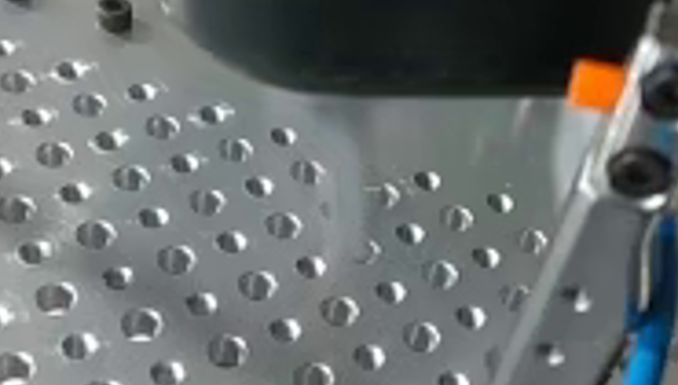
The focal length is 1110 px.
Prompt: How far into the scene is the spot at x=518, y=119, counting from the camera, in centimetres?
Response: 31.7

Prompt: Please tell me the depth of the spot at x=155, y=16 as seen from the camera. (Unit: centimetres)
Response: 32.2

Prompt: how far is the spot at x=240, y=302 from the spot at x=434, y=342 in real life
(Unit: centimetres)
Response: 4.6

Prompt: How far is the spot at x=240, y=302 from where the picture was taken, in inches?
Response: 10.1

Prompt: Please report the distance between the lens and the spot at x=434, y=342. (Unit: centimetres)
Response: 25.9

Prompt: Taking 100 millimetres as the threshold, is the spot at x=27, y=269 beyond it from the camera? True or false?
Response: True.

